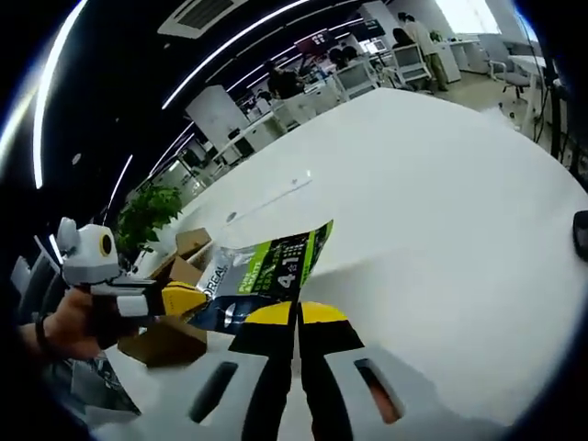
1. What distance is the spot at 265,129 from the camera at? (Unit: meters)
2.866 meters
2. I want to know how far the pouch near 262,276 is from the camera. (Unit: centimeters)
16.8 centimeters
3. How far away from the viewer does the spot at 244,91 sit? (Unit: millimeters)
4903 millimeters
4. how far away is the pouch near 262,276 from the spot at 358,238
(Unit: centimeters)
13.4 centimeters
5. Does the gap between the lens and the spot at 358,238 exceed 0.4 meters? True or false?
false
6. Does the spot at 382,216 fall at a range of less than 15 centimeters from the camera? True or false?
false
